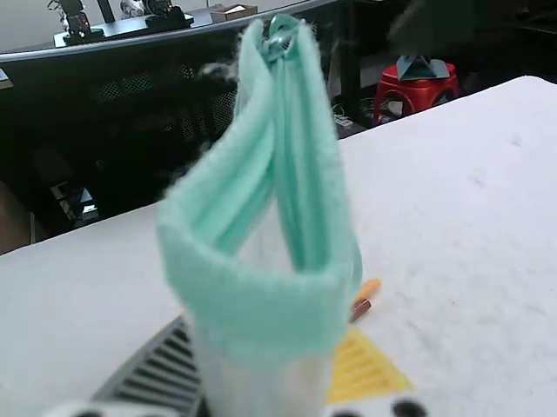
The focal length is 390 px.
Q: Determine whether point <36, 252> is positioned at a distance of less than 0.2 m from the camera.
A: Nope
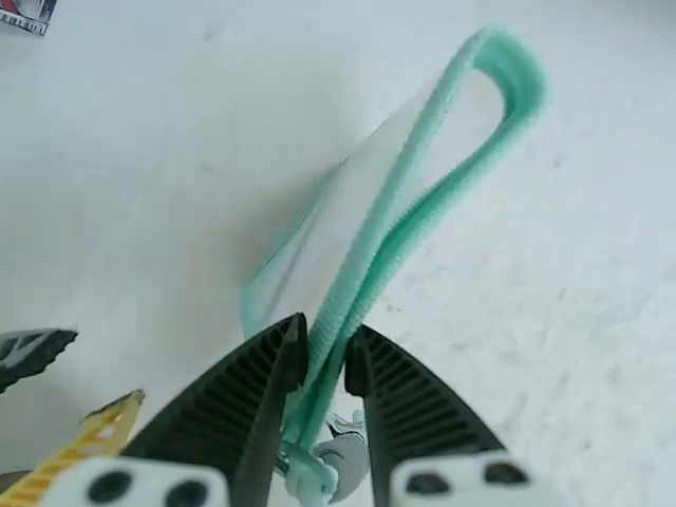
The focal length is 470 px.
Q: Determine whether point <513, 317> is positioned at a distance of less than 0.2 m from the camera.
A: Nope
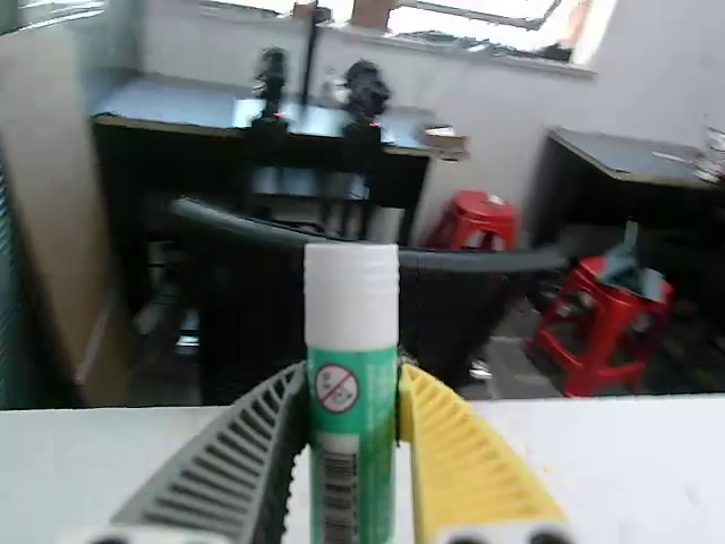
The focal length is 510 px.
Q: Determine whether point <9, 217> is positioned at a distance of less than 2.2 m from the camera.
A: Yep
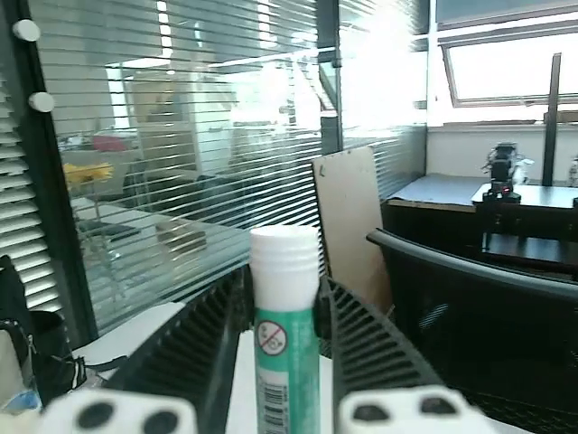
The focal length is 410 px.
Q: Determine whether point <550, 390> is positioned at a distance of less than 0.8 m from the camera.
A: Yep
